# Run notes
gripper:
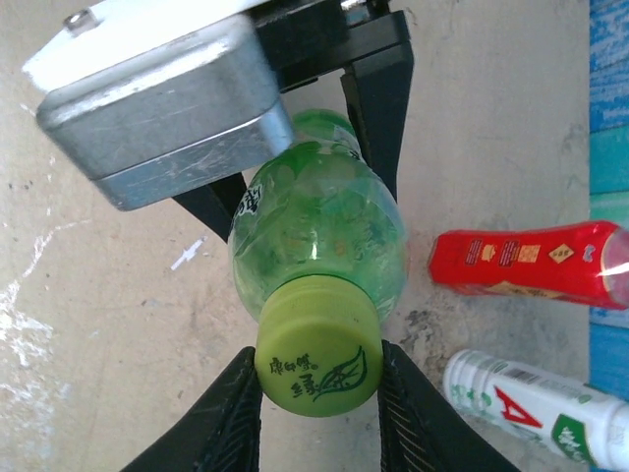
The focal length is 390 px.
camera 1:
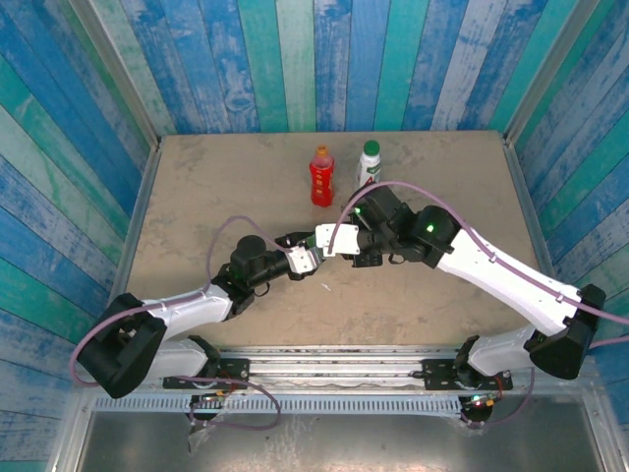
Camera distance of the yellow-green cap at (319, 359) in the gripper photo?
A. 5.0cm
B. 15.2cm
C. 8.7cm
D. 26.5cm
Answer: C
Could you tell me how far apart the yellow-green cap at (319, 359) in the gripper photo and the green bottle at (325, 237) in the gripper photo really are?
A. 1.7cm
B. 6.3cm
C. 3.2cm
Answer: C
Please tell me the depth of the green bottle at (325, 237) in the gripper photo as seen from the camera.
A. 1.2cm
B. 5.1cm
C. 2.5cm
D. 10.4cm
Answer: D
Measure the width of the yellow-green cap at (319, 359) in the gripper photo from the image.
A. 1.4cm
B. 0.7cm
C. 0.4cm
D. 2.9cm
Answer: D
